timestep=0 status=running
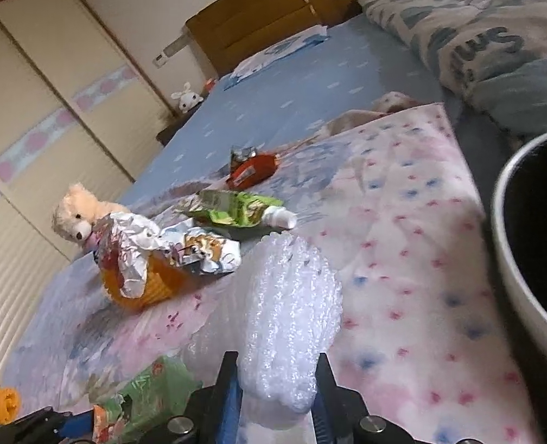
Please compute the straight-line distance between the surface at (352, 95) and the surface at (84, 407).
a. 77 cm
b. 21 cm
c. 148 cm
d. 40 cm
a.
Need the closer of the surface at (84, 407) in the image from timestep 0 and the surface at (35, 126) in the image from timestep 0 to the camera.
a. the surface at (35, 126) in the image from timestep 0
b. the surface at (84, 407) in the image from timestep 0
b.
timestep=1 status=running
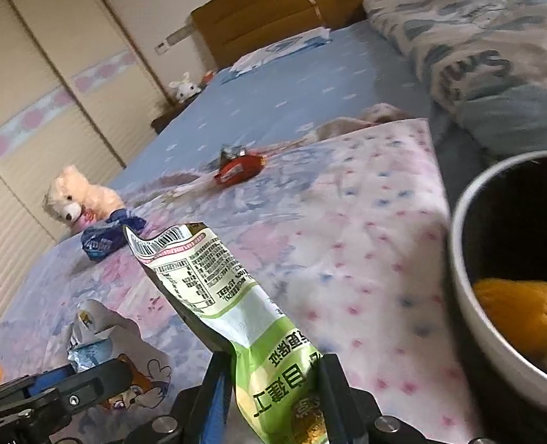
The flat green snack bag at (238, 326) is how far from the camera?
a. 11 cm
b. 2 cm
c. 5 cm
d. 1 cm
a.
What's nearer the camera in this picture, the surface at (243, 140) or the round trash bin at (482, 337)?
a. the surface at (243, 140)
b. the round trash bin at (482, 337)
b.
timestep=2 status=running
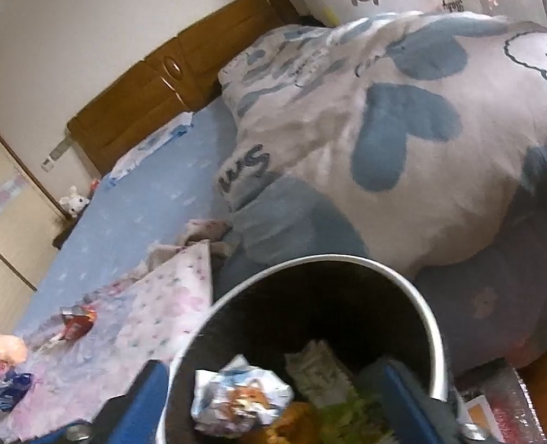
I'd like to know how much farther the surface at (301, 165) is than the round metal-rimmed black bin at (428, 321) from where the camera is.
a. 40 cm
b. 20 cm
b.
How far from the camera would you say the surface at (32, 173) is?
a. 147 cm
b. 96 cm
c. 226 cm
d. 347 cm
c.
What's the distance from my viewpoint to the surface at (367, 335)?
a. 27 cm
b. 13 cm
a.
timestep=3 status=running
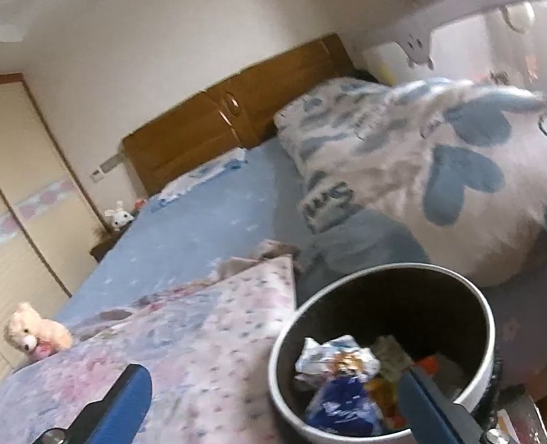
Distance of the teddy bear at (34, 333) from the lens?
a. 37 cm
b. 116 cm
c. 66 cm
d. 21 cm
c.
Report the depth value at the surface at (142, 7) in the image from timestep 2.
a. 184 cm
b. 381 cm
a.
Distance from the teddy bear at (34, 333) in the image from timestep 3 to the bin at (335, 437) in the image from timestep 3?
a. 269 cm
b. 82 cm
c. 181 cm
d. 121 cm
b.
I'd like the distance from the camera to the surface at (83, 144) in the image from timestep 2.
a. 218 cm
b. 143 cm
a.
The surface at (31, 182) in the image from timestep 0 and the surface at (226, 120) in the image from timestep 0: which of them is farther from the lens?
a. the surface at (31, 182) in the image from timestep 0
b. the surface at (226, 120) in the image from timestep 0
a.
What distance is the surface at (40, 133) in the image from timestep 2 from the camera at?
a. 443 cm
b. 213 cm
b.
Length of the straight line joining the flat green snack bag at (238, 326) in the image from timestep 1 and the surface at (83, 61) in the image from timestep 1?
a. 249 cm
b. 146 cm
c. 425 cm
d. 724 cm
a.
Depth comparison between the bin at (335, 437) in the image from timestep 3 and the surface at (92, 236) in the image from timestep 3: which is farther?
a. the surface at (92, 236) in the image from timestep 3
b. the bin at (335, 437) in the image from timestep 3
a.
